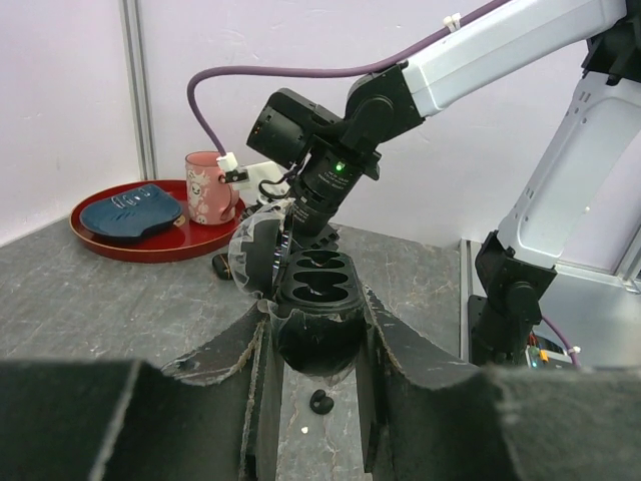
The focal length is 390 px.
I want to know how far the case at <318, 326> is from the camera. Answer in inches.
Roughly 4.4 inches
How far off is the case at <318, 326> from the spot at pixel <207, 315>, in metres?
Roughly 0.445 metres
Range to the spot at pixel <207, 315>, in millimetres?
Roughly 522 millimetres
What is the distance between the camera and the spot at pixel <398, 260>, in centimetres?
Roughly 70.1 centimetres
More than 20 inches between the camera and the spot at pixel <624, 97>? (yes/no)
No
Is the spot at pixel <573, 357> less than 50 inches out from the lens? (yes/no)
Yes
